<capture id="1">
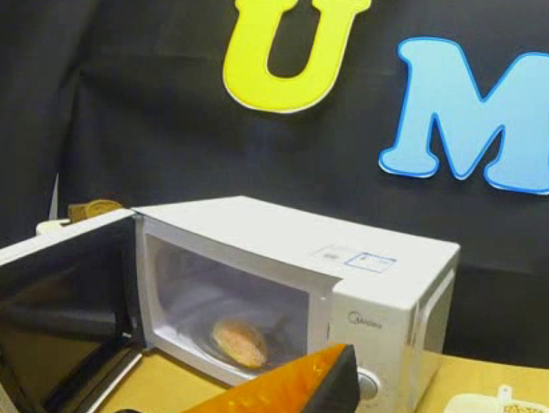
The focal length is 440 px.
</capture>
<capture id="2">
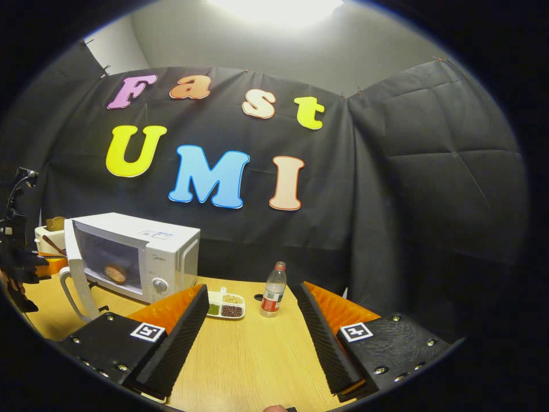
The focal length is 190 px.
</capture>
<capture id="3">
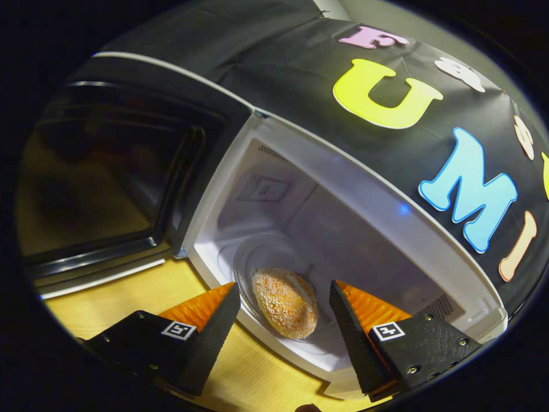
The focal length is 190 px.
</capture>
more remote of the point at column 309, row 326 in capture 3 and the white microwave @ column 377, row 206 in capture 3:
The point at column 309, row 326 in capture 3.
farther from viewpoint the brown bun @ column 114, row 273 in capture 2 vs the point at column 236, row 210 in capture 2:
The point at column 236, row 210 in capture 2.
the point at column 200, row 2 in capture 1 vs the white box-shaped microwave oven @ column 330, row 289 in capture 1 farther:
The point at column 200, row 2 in capture 1.
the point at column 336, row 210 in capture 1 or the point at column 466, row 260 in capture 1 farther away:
The point at column 336, row 210 in capture 1.
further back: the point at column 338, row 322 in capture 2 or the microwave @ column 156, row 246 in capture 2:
The microwave @ column 156, row 246 in capture 2.
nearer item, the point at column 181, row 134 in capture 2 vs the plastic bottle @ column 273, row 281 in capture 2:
The plastic bottle @ column 273, row 281 in capture 2.
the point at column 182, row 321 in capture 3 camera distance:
7.5 cm.
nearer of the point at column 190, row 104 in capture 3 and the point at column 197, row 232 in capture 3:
The point at column 190, row 104 in capture 3.
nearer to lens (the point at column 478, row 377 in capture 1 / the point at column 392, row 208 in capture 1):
The point at column 478, row 377 in capture 1.
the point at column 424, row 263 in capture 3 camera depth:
8.2 cm.
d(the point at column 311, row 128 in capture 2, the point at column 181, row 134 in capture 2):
65.9 cm.
